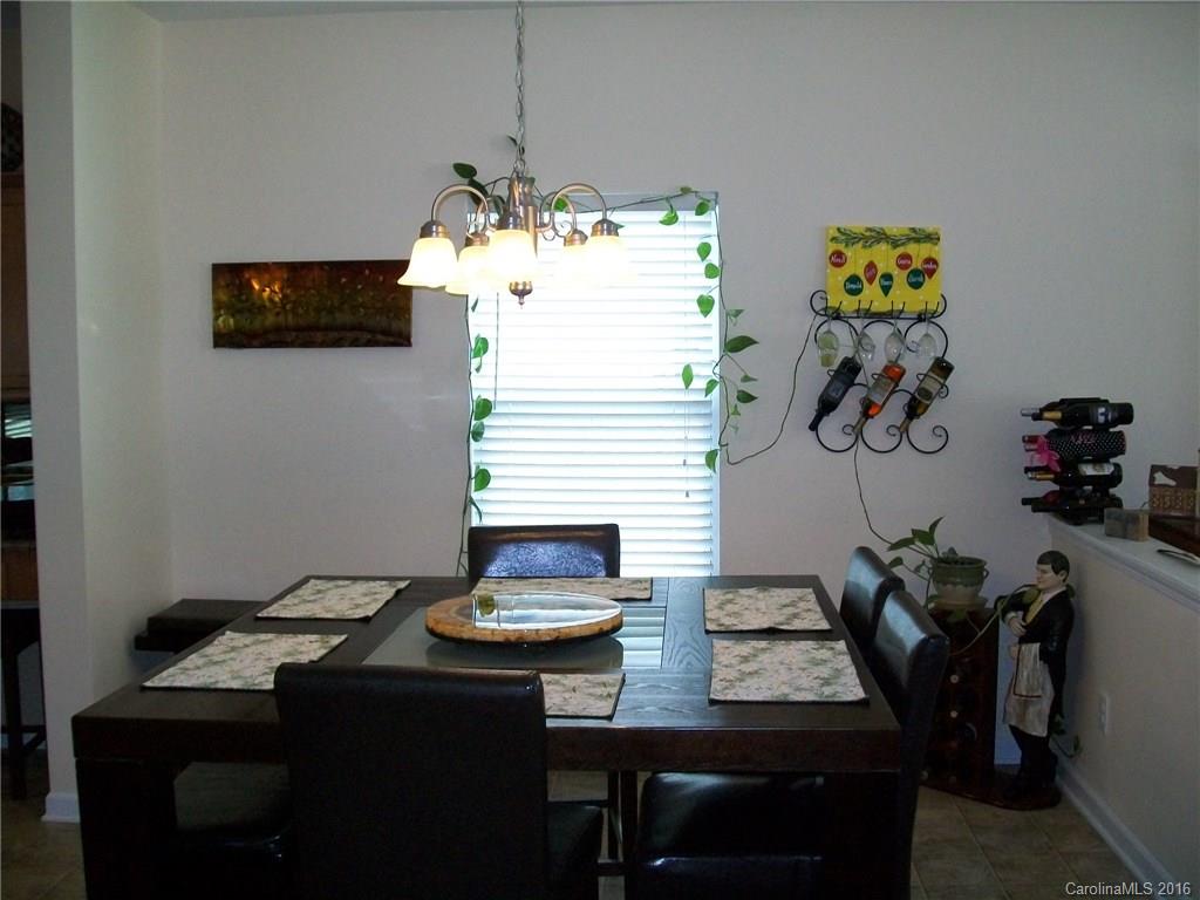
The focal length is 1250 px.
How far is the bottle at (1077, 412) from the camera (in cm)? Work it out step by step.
Edge pixels: (1021, 412), (1134, 412)
Actual size ≈ 37.1 cm
Size in pixels = 1134 - 1021 = 113 px
Distance = focal length × actual size / size in pixels = 1250 × 37.1 / 113 = 410.4 cm
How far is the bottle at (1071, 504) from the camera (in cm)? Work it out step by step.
Edge pixels: (1021, 501), (1122, 506)
Actual size ≈ 33.8 cm
Size in pixels = √((1122 - 1021)² + (506 - 501)²) = 101 px
Distance = focal length × actual size / size in pixels = 1250 × 33.8 / 101 = 418.3 cm
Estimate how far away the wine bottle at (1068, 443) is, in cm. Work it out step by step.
Edge pixels: (1023, 445), (1126, 445)
Actual size ≈ 34.2 cm
Size in pixels = 1126 - 1023 = 103 px
Distance = focal length × actual size / size in pixels = 1250 × 34.2 / 103 = 415.0 cm
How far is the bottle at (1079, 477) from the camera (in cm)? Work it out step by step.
Edge pixels: (1025, 475), (1123, 475)
Actual size ≈ 32.5 cm
Size in pixels = 1123 - 1025 = 98 px
Distance = focal length × actual size / size in pixels = 1250 × 32.5 / 98 = 414.5 cm
